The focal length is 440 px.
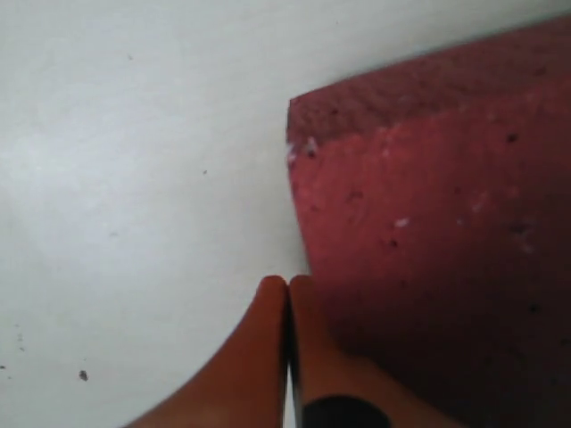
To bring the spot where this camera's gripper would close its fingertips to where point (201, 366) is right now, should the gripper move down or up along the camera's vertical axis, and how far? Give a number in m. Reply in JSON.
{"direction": "down", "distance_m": 0.029}

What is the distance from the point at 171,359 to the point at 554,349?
12.2 centimetres

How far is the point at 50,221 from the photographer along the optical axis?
0.144 metres

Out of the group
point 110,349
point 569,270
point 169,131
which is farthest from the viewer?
point 110,349

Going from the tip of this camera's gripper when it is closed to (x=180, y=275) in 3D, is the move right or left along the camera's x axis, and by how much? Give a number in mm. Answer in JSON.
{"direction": "left", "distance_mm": 36}

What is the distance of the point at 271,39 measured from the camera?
0.403 feet

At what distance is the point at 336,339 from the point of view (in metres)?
0.083

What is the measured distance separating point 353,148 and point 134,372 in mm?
131

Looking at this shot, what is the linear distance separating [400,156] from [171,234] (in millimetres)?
93

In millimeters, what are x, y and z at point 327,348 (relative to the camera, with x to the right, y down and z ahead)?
(8, 28, 81)

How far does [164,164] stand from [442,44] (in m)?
0.088

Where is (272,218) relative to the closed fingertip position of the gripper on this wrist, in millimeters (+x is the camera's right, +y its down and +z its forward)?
(-5, -24, 19)

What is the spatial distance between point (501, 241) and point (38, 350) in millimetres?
158

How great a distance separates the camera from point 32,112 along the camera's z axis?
0.134 m

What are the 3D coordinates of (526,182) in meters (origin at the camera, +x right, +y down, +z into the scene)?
(0.037, -0.002, 0.067)

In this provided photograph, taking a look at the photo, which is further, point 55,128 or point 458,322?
point 55,128

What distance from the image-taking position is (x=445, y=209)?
0.231ft

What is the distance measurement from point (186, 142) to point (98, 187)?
32mm

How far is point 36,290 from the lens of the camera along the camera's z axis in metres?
0.151

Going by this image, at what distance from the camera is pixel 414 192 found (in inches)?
2.76

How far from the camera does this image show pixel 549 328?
0.245ft

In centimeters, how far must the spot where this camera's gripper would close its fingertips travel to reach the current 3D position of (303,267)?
2.5

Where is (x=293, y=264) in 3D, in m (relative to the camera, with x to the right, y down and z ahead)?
(0.003, 0.023, 0.142)

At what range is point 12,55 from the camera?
5.08 inches

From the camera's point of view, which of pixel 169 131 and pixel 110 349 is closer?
pixel 169 131

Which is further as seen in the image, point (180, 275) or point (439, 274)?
point (180, 275)

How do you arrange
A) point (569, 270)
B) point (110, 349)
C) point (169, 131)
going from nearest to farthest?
point (569, 270) < point (169, 131) < point (110, 349)
